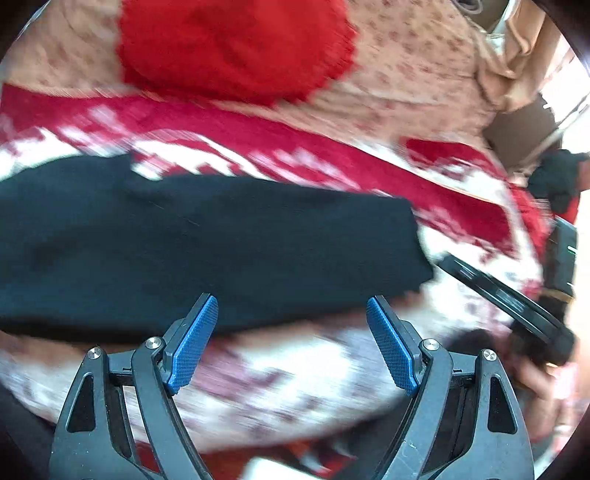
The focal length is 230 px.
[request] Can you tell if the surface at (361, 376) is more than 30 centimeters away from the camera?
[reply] nope
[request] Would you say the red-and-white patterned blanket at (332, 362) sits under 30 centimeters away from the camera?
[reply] yep
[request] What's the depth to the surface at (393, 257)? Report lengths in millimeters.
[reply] approx. 226 millimeters
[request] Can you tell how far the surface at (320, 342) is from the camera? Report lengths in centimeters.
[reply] approx. 18.7 centimeters
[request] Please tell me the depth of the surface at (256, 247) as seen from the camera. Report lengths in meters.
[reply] approx. 0.177 meters
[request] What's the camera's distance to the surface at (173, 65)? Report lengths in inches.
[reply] approx. 9.2 inches
